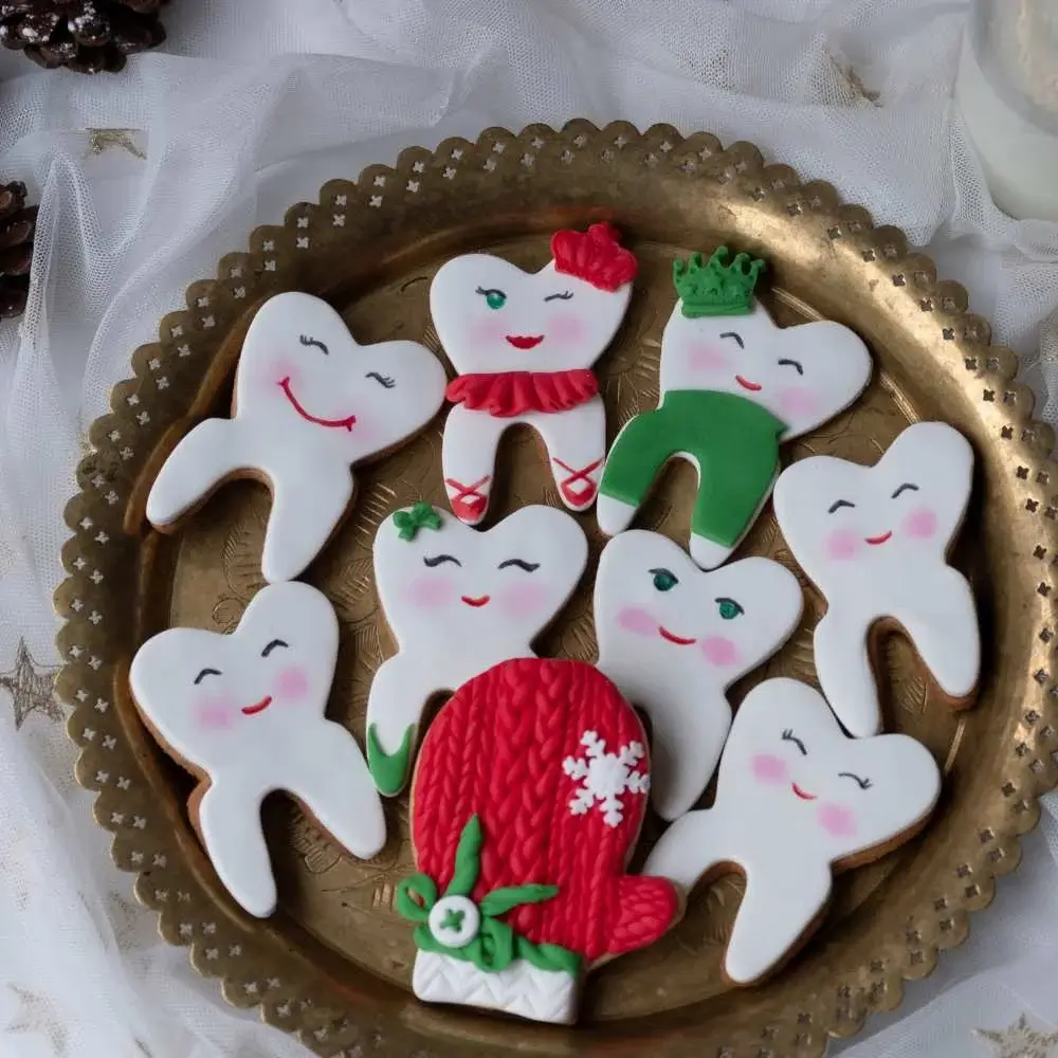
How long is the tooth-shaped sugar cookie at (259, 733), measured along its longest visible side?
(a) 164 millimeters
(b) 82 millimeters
b

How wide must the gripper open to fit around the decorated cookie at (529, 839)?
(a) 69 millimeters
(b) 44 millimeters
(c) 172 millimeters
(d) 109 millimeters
a

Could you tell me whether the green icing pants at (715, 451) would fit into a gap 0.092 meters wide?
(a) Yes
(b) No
a

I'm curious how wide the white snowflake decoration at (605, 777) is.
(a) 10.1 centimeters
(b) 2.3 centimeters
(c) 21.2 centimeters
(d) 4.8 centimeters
b

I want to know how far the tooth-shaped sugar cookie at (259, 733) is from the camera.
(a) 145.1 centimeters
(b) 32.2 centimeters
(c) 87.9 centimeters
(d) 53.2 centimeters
d

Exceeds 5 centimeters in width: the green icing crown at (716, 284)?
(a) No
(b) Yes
a

